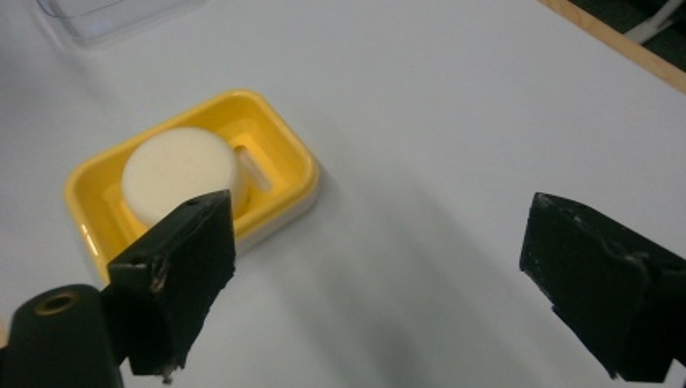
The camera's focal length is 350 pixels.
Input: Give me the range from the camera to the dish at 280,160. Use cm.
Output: 24 centimetres
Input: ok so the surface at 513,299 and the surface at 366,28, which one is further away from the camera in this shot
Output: the surface at 366,28
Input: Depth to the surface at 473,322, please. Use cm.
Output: 21 centimetres
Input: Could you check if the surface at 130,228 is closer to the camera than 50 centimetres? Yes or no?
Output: yes
